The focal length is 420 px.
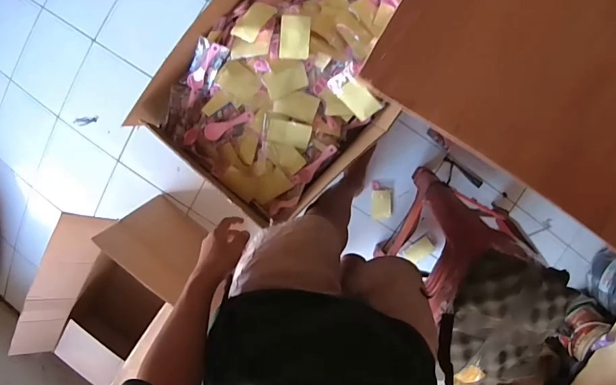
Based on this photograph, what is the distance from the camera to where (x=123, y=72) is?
136.5 centimetres

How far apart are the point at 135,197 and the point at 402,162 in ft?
3.064

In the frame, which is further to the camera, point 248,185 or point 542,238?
point 542,238

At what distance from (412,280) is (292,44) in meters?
0.546

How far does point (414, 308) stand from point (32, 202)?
1627 millimetres

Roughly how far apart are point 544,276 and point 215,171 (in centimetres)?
75.7

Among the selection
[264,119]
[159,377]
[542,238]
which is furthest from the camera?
[542,238]

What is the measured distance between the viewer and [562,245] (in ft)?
4.610

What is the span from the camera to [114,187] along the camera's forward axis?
4.762 feet

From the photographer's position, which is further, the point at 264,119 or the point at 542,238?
the point at 542,238

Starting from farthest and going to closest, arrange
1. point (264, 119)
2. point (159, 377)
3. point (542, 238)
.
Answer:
point (542, 238) > point (264, 119) > point (159, 377)

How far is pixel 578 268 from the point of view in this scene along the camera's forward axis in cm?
142.3

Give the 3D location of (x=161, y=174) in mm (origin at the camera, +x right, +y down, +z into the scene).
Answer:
(-521, -61, 1426)

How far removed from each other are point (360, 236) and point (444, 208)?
0.464 m

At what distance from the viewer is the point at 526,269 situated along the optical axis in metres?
0.739

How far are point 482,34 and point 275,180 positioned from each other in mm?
677

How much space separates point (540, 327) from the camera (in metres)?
0.740

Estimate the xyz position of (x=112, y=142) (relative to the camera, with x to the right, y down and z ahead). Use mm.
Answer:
(-712, -177, 1397)

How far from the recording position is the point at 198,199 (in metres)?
1.430

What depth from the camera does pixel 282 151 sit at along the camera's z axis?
96.7 cm

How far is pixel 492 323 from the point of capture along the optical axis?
0.722 metres

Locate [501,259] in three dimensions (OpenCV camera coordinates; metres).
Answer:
(0.371, 0.131, 0.742)
